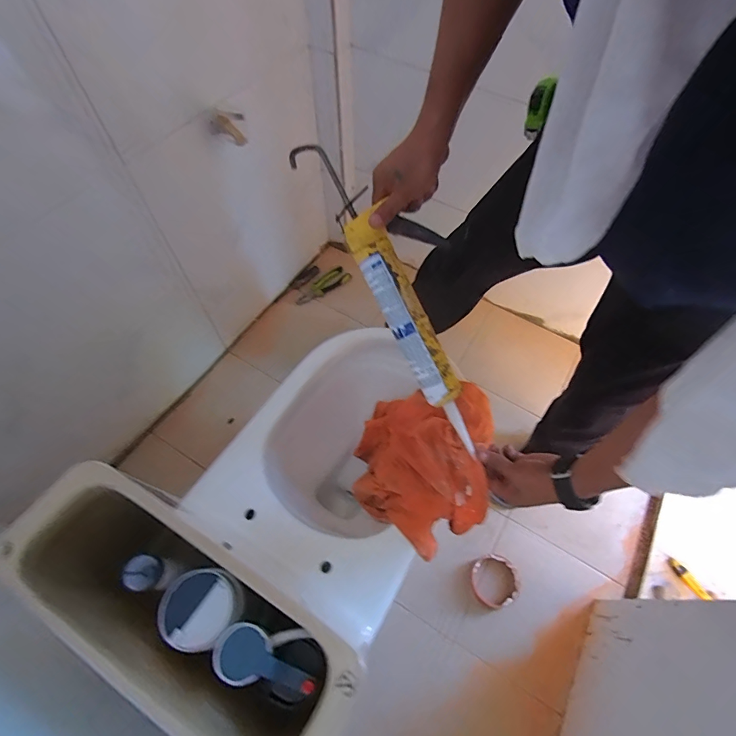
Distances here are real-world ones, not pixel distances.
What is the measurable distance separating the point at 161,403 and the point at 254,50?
873 millimetres

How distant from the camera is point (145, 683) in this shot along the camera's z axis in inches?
14.28

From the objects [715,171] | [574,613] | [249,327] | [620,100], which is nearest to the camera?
[620,100]

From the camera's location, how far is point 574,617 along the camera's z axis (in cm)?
90.0

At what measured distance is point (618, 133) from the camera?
0.19m

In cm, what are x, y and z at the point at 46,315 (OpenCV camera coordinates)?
(-60.3, -9.8, 79.9)

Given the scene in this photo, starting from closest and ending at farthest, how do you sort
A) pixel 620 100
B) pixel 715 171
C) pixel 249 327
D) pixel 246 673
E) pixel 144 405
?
pixel 620 100 < pixel 715 171 < pixel 246 673 < pixel 144 405 < pixel 249 327

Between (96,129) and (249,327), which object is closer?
(96,129)

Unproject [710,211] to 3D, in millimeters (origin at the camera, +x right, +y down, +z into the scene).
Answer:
(268, -123, 303)

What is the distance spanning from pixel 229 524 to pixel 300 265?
986mm

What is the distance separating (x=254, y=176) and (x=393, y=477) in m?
0.84

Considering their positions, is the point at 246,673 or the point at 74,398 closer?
the point at 246,673

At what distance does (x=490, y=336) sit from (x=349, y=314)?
47.1 cm

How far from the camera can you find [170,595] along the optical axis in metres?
0.41

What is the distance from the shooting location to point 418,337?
0.54 metres

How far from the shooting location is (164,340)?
107.5cm

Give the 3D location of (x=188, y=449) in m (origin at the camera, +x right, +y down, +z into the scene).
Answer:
(-0.461, 0.210, 1.069)

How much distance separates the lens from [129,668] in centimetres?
36.7

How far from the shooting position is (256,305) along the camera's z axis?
1322mm

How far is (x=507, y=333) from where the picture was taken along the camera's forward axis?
51.73 inches

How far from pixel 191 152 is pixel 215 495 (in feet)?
2.29

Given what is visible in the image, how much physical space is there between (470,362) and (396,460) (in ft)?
2.31

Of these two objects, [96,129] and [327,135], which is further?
[327,135]
